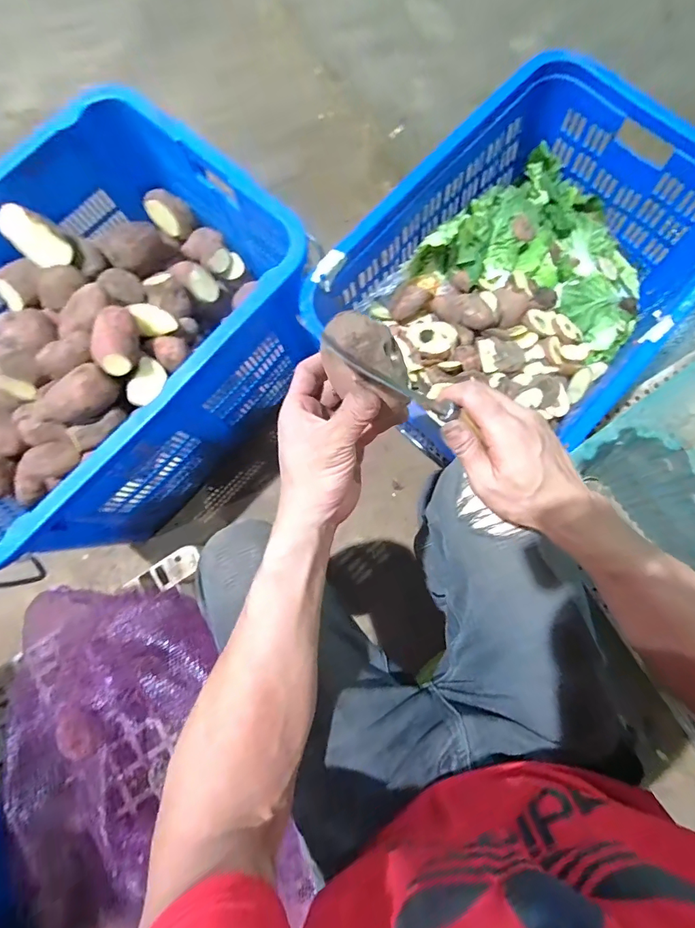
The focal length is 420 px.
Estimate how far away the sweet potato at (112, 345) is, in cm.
66.4
